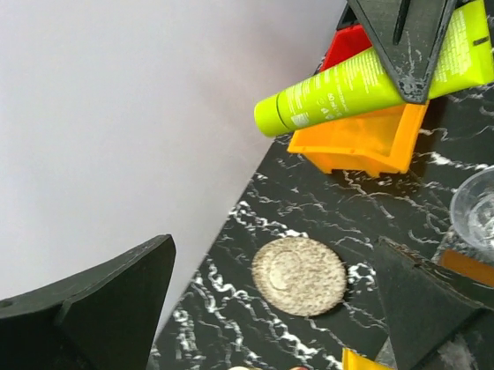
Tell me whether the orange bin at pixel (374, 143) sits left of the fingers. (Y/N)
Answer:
N
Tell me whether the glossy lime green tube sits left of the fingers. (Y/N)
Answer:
N
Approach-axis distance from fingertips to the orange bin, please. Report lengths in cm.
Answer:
33.6 centimetres
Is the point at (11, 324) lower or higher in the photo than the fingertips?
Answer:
lower
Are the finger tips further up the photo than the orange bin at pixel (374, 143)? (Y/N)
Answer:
N
